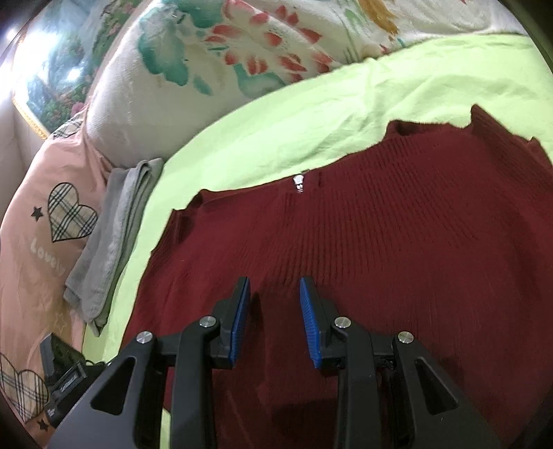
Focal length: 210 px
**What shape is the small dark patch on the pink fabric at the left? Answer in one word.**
Heart

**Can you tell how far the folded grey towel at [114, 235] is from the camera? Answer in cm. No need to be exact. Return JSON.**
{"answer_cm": 42}

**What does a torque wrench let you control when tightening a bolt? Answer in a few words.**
How tightly it is turned

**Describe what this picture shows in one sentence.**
A dark gripper reaches toward a large maroon cloth on a pale green surface, with grey, pink and floral fabrics around it.

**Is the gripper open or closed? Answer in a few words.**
It is open.

